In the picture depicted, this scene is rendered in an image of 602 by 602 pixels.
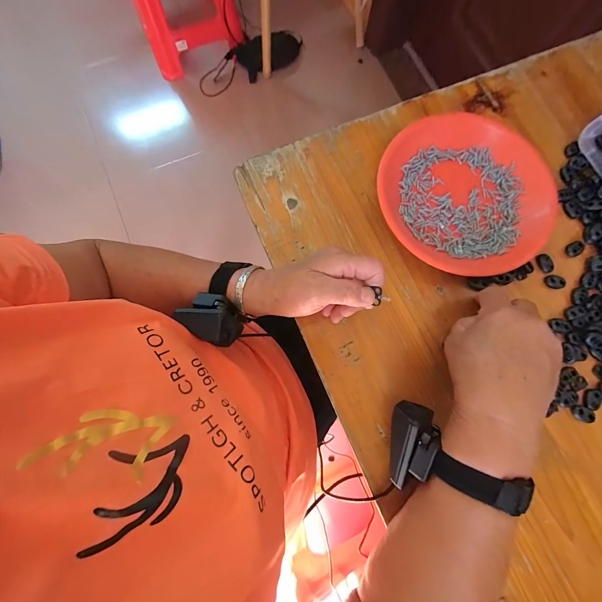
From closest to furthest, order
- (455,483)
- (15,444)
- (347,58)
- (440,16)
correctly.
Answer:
(15,444)
(455,483)
(440,16)
(347,58)

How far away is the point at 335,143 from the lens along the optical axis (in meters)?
0.354

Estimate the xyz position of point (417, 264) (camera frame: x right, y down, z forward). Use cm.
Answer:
(13.3, -4.2, 32.7)

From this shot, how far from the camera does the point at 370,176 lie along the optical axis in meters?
0.349

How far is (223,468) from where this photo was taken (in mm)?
205

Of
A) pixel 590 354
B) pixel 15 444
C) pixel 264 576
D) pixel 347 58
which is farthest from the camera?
pixel 347 58

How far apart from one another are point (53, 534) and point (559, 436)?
41.1cm

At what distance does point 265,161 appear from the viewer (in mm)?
348

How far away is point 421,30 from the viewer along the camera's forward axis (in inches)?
47.35

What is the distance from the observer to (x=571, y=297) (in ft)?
1.047

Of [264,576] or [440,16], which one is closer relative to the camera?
[264,576]

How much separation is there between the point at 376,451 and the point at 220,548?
0.567 ft

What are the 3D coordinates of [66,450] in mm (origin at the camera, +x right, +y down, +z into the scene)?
(-130, 83, 158)

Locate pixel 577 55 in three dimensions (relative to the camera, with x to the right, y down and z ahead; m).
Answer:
(0.369, -0.327, 0.380)

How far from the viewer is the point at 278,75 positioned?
139.5cm

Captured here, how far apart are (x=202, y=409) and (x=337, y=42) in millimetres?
1722

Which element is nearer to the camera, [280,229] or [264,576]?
[264,576]

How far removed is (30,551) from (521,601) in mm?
394

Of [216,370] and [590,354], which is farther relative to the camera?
[590,354]

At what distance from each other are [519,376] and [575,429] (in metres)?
0.153

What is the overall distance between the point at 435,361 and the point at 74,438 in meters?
0.309

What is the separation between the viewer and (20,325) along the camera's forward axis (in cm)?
16.8

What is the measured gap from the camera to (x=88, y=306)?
0.205 m
